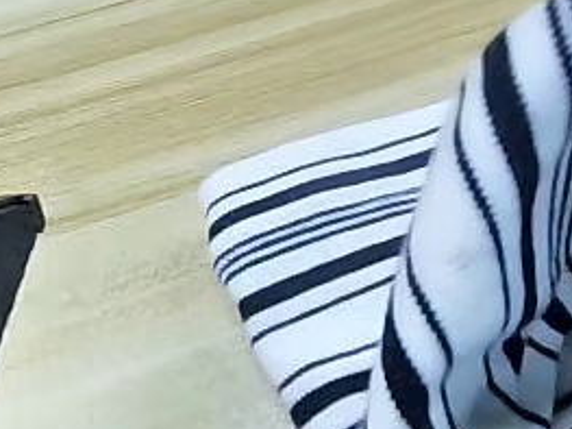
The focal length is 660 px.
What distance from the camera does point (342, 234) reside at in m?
0.131

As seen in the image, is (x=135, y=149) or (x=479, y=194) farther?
(x=135, y=149)

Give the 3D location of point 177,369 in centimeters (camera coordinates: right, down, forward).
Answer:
(-1.9, 2.8, 12.4)

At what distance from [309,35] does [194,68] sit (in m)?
0.032

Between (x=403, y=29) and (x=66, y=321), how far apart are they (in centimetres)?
10.6

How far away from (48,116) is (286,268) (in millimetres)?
83

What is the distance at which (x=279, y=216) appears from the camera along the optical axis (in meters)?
0.138

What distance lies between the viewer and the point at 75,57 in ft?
0.621

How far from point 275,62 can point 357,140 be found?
0.039 meters

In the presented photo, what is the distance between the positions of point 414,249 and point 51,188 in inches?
4.13

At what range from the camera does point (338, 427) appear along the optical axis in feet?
0.357

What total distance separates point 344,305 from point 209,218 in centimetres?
3.7

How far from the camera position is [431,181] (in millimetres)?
81

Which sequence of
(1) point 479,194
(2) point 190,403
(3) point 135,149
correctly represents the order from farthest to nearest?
(3) point 135,149 → (2) point 190,403 → (1) point 479,194

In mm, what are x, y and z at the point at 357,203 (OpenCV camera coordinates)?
(15, -2, 135)

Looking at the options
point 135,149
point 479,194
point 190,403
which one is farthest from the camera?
point 135,149

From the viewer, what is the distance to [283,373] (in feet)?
0.388

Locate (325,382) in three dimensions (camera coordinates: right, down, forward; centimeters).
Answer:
(0.7, 2.9, 11.4)

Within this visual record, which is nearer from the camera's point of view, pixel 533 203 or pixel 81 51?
pixel 533 203

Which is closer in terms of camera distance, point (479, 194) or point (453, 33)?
point (479, 194)

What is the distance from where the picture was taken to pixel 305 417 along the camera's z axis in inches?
4.42

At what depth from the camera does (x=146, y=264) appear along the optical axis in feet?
0.456

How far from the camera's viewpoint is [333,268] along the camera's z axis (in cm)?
12.7
